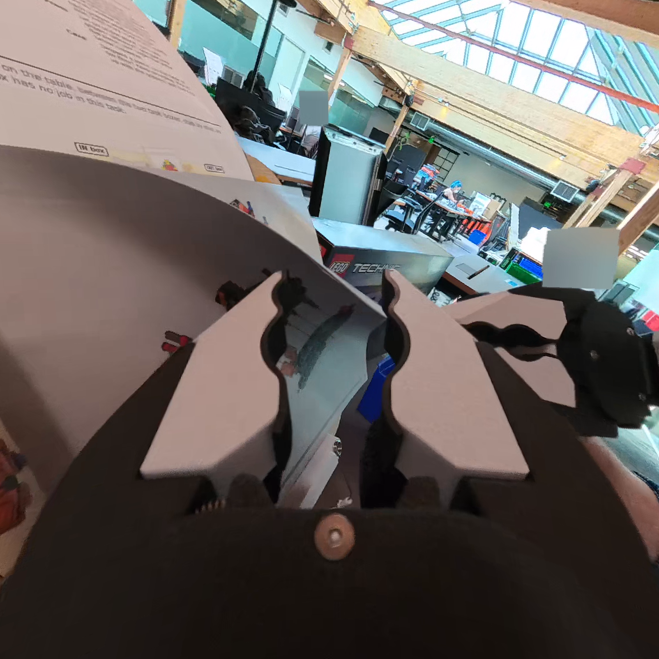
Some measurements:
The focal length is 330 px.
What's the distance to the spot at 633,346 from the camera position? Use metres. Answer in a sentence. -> From the viewpoint of this photo, the spot at 633,346 is 0.203m away.
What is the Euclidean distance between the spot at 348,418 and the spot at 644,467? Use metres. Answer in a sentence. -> The distance of the spot at 348,418 from the spot at 644,467 is about 3.529m.
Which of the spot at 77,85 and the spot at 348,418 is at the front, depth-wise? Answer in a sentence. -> Of the spot at 348,418 and the spot at 77,85, the one nearer the lens is the spot at 77,85.
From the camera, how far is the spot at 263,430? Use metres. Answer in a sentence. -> The z-distance from the camera to the spot at 263,430 is 0.071m.
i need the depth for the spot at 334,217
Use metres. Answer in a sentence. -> The camera is separated from the spot at 334,217 by 0.675m.
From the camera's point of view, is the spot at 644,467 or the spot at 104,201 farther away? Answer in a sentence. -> Of the spot at 104,201 and the spot at 644,467, the one sitting further away is the spot at 644,467.
